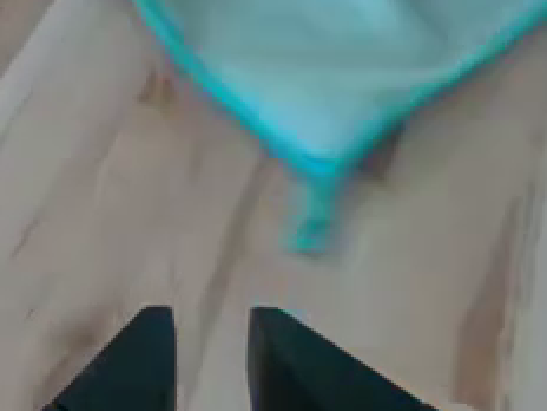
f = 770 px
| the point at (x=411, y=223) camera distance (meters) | 0.26 |
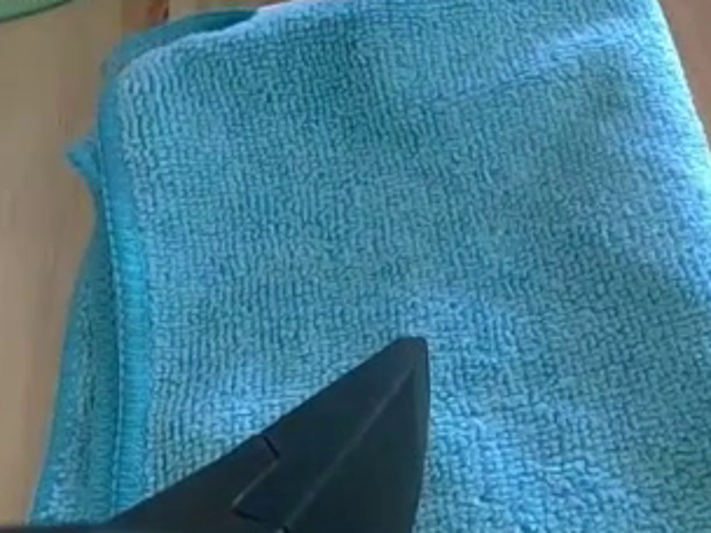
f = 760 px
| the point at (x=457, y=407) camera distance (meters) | 0.15 |
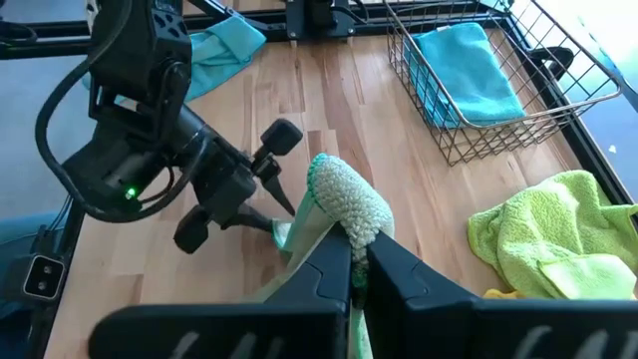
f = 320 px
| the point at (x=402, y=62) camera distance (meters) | 0.59 |
